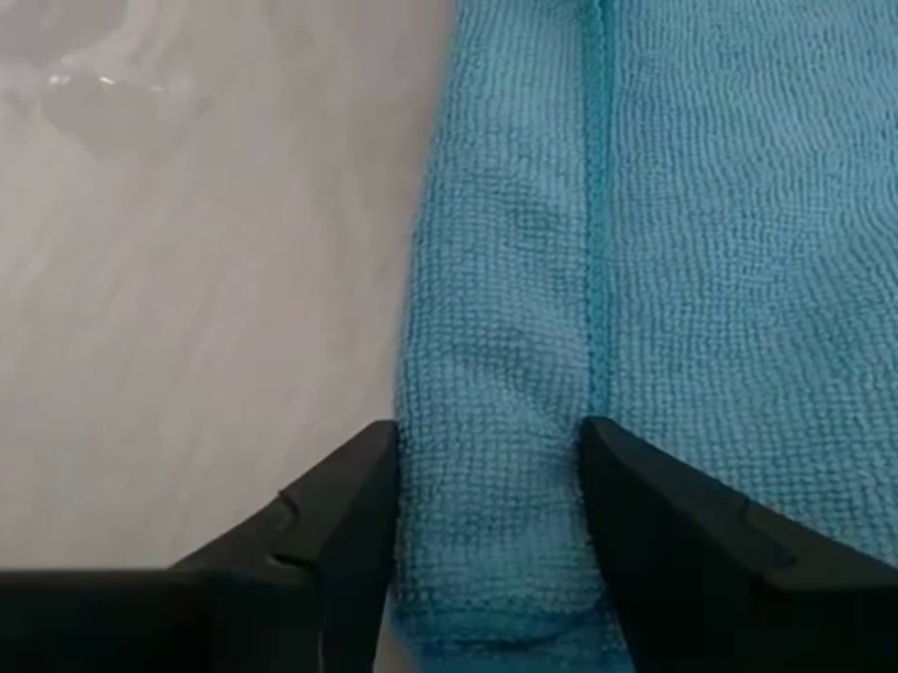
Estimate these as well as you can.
From the wrist camera's point of view, how high or low is the towel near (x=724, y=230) relative to the gripper's aim in mm? A rough figure will do.
Answer: It's 31 mm up.
Quick check: fingertips to the towel, along the approach axis, how far in mm? A rough figure will do.
Answer: Something like 36 mm.
need to line the fingers up with the towel, which way, left or right?
Answer: Going by the photo, right.
